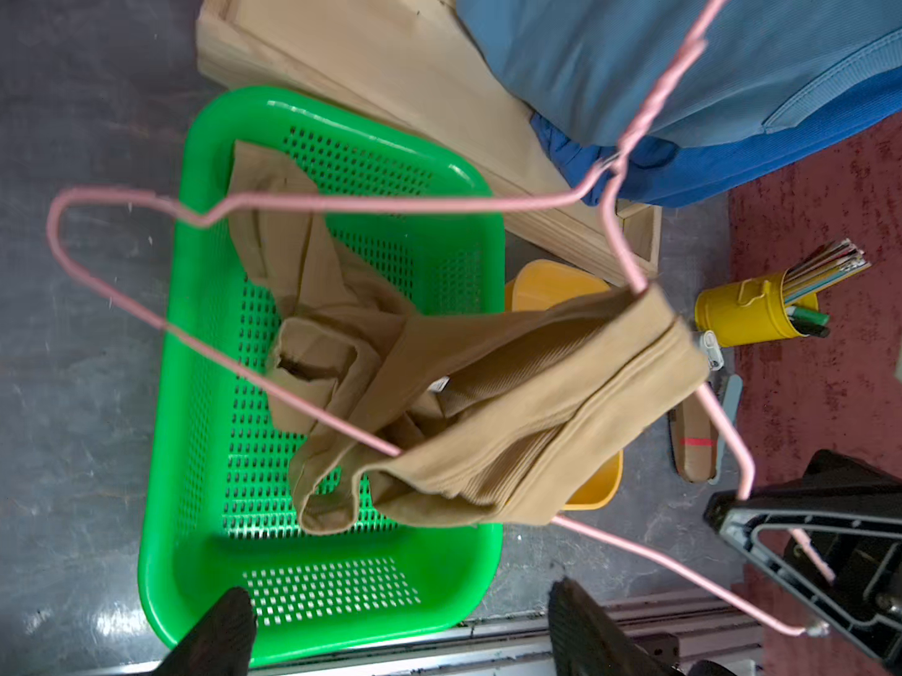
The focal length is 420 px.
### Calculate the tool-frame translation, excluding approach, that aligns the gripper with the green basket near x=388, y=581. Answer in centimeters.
1.2 centimeters to the left, then 22.3 centimeters down

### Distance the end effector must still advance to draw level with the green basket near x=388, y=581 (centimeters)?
approximately 17.7 centimeters

